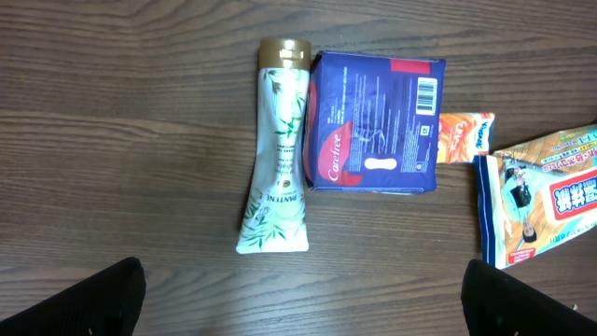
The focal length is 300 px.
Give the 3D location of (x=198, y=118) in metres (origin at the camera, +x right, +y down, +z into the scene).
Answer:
(-0.103, -0.052, 0.308)

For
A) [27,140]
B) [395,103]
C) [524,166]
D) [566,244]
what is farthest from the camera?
[566,244]

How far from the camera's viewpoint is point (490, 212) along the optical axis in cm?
33.1

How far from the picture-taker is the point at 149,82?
29.8cm

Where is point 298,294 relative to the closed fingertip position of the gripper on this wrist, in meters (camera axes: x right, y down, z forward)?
(0.001, 0.110, 0.252)

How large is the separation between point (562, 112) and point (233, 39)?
375 millimetres

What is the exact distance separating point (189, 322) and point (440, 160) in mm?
326

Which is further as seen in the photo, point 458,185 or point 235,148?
point 458,185

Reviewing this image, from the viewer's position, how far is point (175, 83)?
301mm

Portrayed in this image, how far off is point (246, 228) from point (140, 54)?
0.655 ft

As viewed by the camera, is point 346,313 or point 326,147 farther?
point 346,313

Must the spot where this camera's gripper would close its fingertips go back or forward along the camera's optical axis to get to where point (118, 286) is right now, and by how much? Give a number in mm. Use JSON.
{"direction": "back", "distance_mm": 19}

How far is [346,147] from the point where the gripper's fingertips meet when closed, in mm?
188

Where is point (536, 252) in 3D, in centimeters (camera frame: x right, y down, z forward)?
(26.5, 9.3, 33.4)

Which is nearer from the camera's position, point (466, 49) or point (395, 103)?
point (395, 103)

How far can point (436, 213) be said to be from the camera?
34.7 centimetres

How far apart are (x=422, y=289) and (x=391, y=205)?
0.11 meters

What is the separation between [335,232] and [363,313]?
108mm

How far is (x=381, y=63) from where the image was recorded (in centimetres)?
26.2

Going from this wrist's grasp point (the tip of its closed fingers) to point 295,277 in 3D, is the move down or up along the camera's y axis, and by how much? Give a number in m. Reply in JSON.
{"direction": "down", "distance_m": 0.090}

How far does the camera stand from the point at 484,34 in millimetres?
322

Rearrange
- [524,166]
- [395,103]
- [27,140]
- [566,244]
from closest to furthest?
[395,103]
[27,140]
[524,166]
[566,244]

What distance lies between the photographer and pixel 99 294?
7.0cm

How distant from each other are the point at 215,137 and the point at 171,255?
0.448 ft

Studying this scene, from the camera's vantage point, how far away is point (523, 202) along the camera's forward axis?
32.5 cm

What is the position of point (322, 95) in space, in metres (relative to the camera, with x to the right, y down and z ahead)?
(0.020, -0.063, 0.262)

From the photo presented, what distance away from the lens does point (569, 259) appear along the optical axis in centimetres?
37.4
